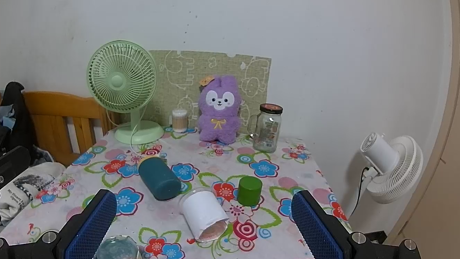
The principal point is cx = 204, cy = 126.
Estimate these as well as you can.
pos of the green desk fan relative to cam, x right, y down, z forward, in centimetres (-22.4, -16.0, 54.0)
Report the vector from the camera to the purple plush as three numbers in centimetres, with axes x right, y down, z forward. (5.2, -10.6, 68.0)
